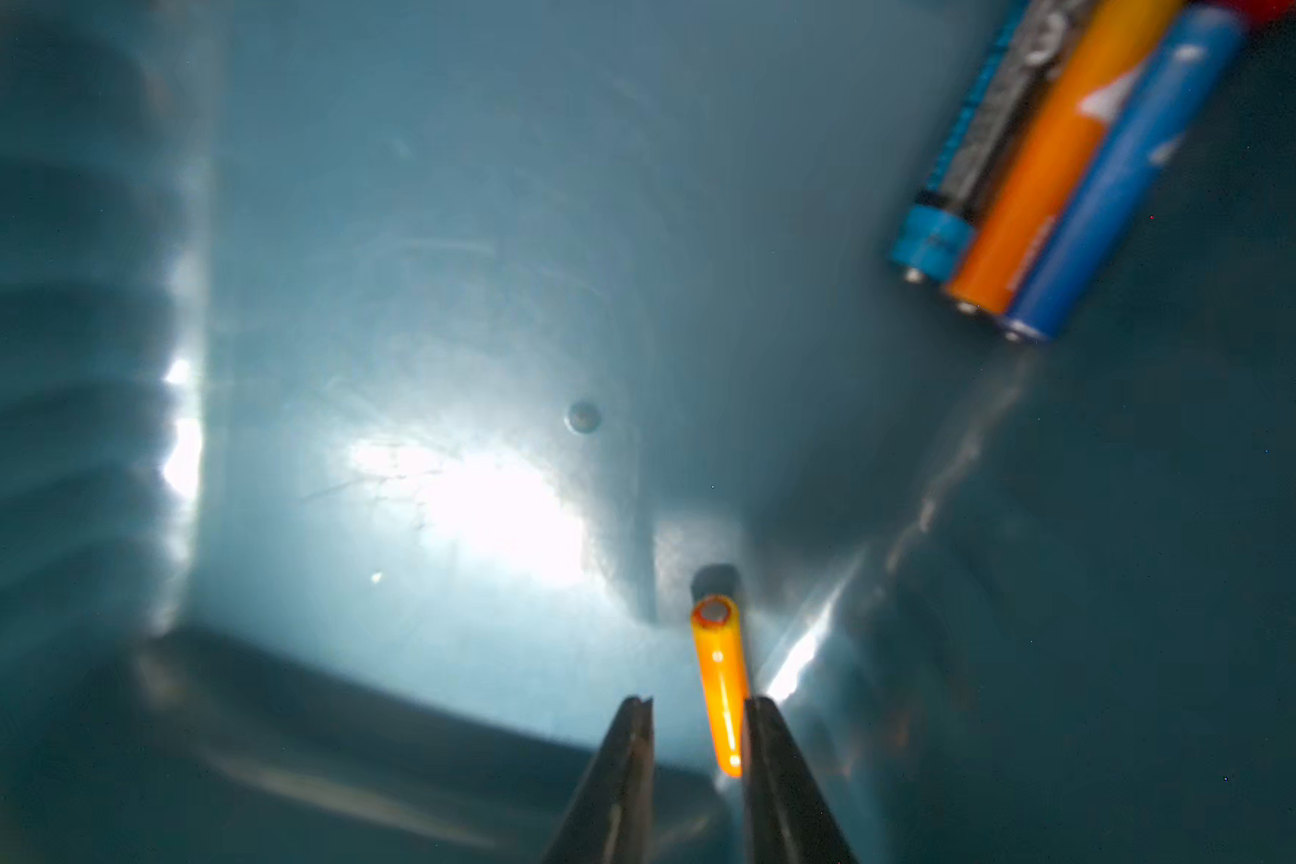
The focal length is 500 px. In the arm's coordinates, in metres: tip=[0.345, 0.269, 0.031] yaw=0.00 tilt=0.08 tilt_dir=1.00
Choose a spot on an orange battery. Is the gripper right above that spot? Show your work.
Orange battery: at (717, 669)
Going straight down, the gripper lands at: (682, 644)
Gap right in the image: about 0.007 m
Gap up in the image: about -0.001 m
Image right, in the arm's axes = (cos(yaw), sin(yaw)) = (cos(0.00), sin(0.00)) = (1.000, 0.000)
Image up, in the arm's axes = (-sin(yaw), cos(yaw)) = (0.000, 1.000)
Move = gap right * image right + gap up * image up = 0.007 * (1.000, 0.000) + (-0.001) * (0.000, 1.000) = (0.007, -0.001) m
Goal = tip + move = (0.345, 0.269) + (0.007, -0.001) = (0.352, 0.268) m
Distance to move = sqrt(0.007^2 + (-0.001)^2) = 0.007 m
Lined up (within 0.02 m)? 0.007 < 0.02, so yes
